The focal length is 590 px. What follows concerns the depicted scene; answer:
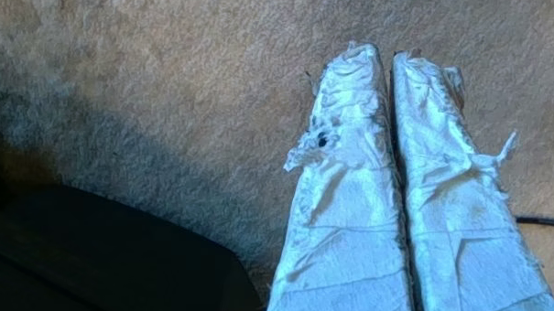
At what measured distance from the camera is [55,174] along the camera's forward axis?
0.53 meters

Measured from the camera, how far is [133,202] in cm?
53.8

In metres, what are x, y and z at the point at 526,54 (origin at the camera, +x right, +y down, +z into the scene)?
(0.195, -0.078, 0.438)

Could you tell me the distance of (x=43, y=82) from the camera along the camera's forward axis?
0.49 metres

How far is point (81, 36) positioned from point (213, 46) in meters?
0.10

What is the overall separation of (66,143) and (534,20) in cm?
39.1

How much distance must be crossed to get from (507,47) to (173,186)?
0.990 feet

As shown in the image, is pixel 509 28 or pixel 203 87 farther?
pixel 203 87

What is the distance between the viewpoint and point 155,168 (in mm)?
519

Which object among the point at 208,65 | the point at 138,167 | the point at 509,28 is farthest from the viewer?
the point at 138,167

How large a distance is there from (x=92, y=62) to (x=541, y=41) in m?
0.35

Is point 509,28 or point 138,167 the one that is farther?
point 138,167

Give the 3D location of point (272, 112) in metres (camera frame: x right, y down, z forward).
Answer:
(-0.003, -0.035, 0.483)

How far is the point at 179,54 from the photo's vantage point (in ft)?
1.52

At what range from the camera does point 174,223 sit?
0.51 metres

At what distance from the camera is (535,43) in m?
0.43

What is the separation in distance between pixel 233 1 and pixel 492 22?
19.7cm

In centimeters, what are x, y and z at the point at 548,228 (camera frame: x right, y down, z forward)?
(24.8, 6.7, 52.1)

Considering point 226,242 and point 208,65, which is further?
point 226,242

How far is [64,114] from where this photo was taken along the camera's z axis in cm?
50.0

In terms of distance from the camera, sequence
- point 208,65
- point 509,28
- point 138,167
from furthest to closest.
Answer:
point 138,167
point 208,65
point 509,28

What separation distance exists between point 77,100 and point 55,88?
19mm

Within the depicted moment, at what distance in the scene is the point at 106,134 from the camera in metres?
0.51
